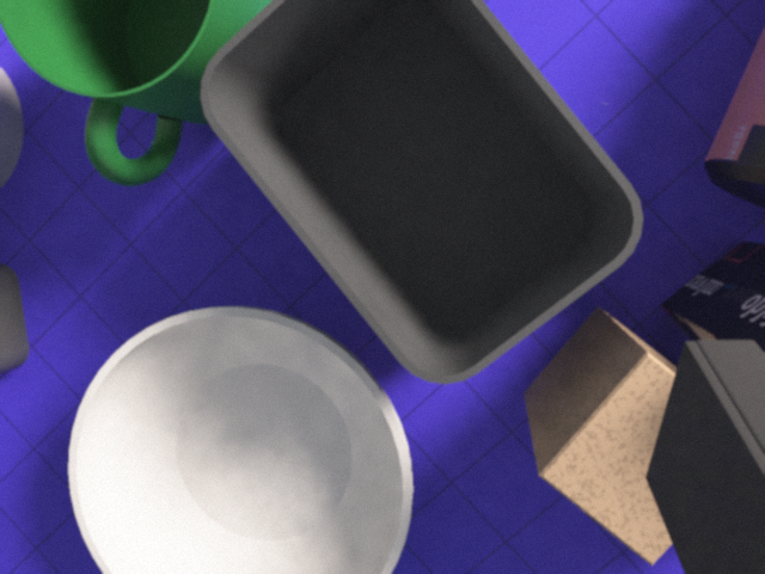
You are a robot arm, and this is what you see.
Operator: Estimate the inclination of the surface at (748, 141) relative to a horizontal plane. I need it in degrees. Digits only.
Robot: 62
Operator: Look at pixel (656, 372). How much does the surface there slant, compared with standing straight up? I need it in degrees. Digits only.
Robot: 89
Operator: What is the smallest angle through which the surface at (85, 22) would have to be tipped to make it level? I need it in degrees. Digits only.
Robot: 90
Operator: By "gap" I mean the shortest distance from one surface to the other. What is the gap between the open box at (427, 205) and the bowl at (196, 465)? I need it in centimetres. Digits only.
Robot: 2.1
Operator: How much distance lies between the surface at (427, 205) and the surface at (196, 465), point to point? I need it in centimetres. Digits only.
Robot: 15.0
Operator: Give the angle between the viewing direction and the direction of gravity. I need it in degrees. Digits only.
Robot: 10
